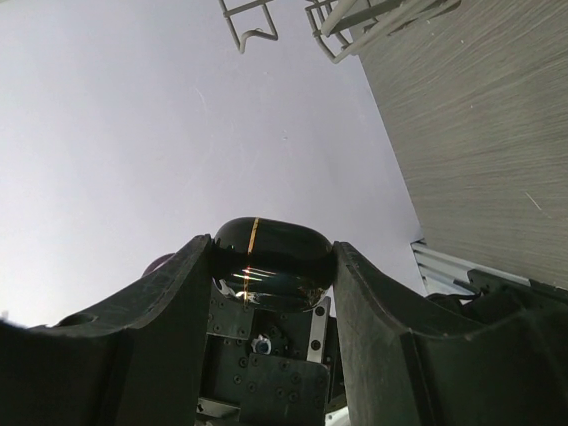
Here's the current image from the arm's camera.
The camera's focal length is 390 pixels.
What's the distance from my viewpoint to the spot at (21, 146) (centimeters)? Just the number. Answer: 71.0
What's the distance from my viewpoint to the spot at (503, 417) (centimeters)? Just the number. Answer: 4.3
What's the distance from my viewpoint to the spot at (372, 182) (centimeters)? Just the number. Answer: 78.3
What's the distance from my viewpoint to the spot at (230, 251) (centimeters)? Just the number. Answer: 13.3
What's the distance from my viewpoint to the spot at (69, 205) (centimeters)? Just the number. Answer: 72.3
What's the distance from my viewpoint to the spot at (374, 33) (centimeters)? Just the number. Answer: 26.6
